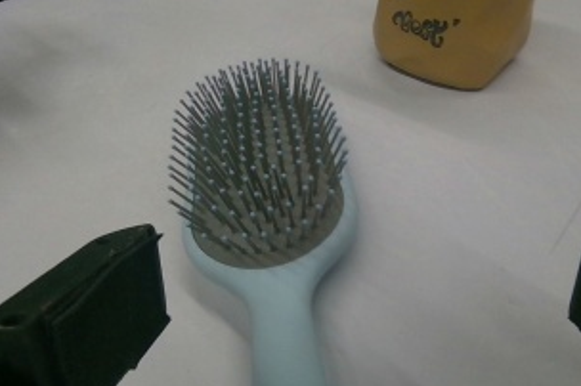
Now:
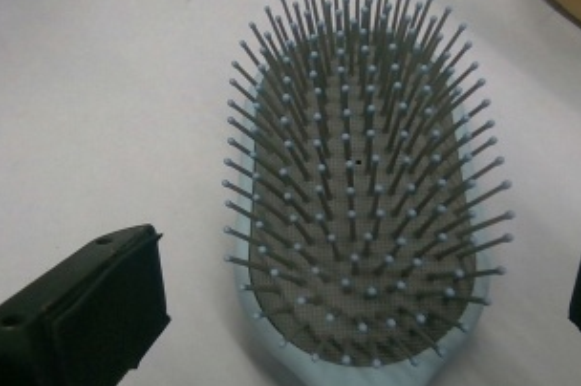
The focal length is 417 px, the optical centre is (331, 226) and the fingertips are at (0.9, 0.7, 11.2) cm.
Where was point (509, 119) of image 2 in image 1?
[374, 133]
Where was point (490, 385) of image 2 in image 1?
[376, 287]
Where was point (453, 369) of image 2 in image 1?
[341, 274]
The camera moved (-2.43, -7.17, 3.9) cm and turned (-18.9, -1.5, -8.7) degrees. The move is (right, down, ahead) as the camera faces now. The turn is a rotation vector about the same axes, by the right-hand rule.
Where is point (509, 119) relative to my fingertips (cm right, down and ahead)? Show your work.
In image 1: (374, 133)
Lens distortion: small
Without the rotation = (374, 133) rotated by (18.9, 1.5, 8.7) degrees = (419, -19)
Parallax in y = -19 − 119 = -138 px
Pixels from centre = -19 − 226 = -245 px
Depth = (focal length × move down − pixels from centre × move ahead) / parallax = (417 × (-7.17) − (-245) × 3.9) / (-138) = (-2989.89 − (-955.5)) / (-138) = -2034.39 / (-138) = 14.7 cm
Right of the camera = (x − centre x) × depth / focal length = (509 − 331) × 14.7 / 417 = 6.3 cm
Down from the camera = (y − centre y) × depth / focal length = (119 − 226) × 14.7 / 417 = -3.8 cm
From the fingertips = (right, down, depth) − fingertips = (6.3, -3.8, 14.7) − (0.9, 0.7, 11.2) = (5.4, -4.5, 3.5) cm
If I closed now, would that point be between the fingertips? no
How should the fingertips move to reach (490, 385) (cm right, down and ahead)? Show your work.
In image 1: (376, 287)
Lens distortion: small
Without the rotation = (376, 287) rotated by (18.9, 1.5, 8.7) degrees = (388, 156)
Parallax in y = 156 − 385 = -229 px
Pixels from centre = 156 − 226 = -70 px
Depth = (focal length × move down − pixels from centre × move ahead) / parallax = (417 × (-7.17) − (-70) × 3.9) / (-229) = (-2989.89 − (-273)) / (-229) = -2716.89 / (-229) = 11.9 cm
Right of the camera = (x − centre x) × depth / focal length = (490 − 331) × 11.9 / 417 = 4.5 cm
Down from the camera = (y − centre y) × depth / focal length = (385 − 226) × 11.9 / 417 = 4.5 cm
From the fingertips = (right, down, depth) − fingertips = (4.5, 4.5, 11.9) − (0.9, 0.7, 11.2) = (3.6, 3.8, 0.7) cm
If I closed now, would that point be between the fingertips? no
